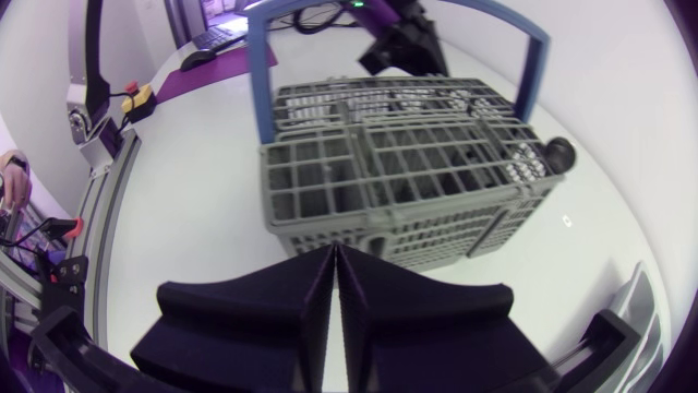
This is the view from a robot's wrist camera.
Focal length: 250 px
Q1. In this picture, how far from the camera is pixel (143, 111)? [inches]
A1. Somewhere near 16.7 in.

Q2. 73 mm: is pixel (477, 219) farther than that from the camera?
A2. yes

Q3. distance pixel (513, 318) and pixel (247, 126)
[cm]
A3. My estimate is 44.1 cm.

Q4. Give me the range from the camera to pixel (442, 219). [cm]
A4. 14.4 cm, roughly.

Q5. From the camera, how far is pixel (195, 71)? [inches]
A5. Roughly 22.8 in from the viewpoint.

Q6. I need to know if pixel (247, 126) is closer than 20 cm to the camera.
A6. no

